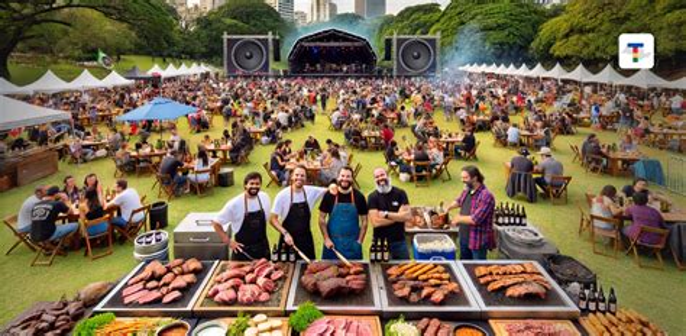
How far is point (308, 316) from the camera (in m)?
3.60
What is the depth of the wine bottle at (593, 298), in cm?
404.7
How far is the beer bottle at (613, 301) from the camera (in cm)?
402.7
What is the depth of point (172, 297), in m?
3.94
